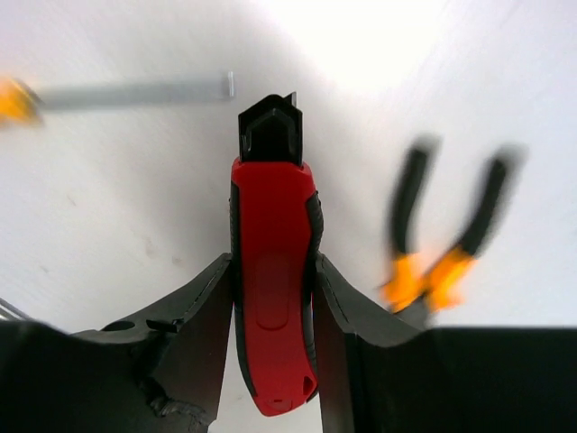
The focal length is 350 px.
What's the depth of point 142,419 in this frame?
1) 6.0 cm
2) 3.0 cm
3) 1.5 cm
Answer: 1
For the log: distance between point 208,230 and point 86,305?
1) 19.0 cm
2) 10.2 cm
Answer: 2
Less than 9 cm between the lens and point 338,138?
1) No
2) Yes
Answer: 1
